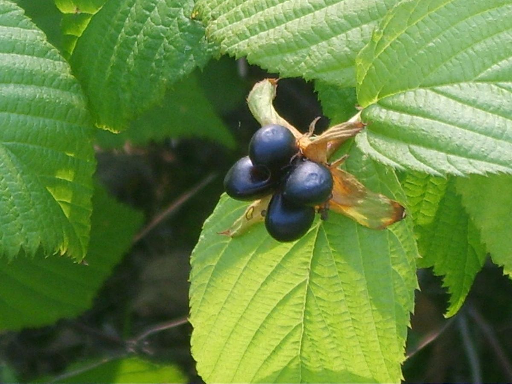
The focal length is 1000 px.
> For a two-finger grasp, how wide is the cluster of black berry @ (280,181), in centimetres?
About 1.6 centimetres across.
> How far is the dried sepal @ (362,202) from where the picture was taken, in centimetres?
It's 15.2 centimetres away.
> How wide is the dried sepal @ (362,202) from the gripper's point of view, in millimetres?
About 5 millimetres.
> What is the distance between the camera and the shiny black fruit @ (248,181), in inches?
About 5.7 inches from the camera.
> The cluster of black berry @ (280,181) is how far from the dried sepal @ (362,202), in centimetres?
1.4 centimetres
